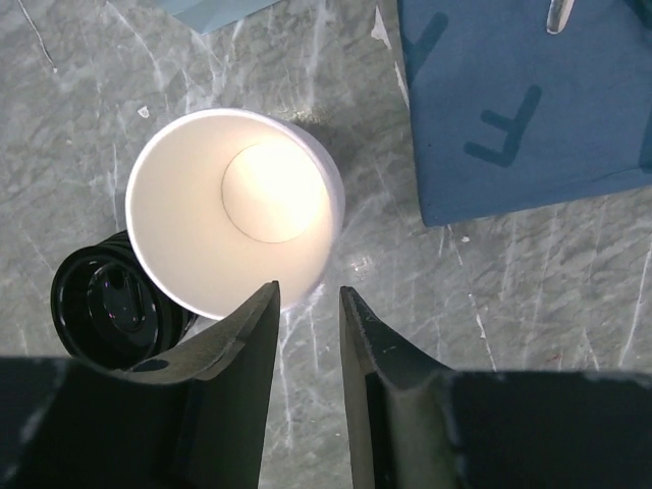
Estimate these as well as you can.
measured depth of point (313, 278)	7 in
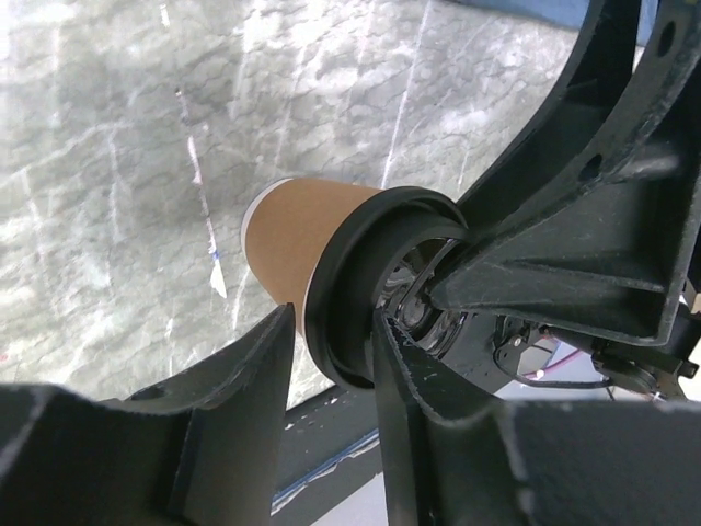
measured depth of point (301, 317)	6 in
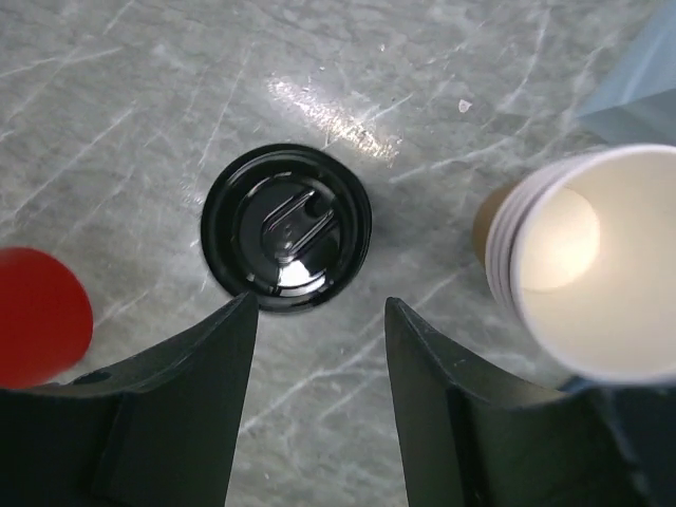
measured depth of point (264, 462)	13 in
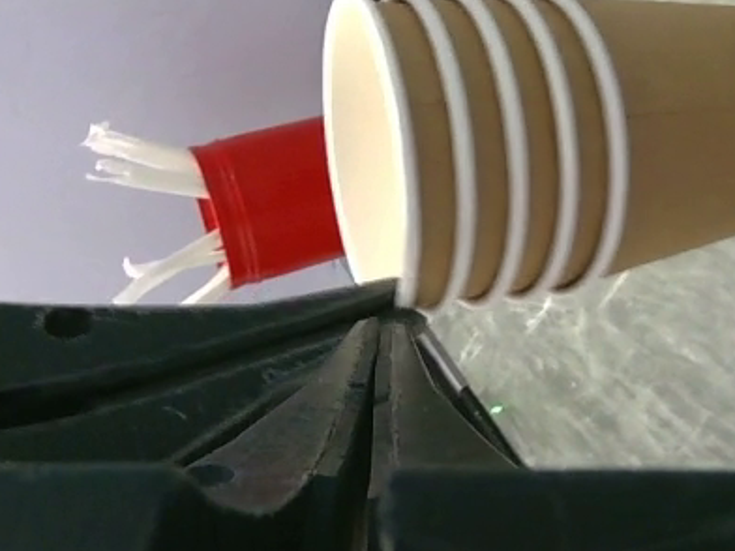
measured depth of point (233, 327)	6 in
